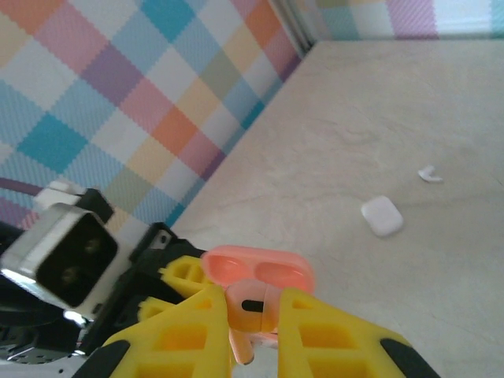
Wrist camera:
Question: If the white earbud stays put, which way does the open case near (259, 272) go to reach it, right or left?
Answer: right

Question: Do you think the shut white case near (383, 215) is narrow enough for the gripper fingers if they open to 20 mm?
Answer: Nope

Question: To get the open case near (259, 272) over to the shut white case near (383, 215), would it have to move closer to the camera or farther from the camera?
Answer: farther

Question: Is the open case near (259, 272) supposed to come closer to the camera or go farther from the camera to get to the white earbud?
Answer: farther

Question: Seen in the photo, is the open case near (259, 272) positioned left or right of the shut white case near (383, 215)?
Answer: left

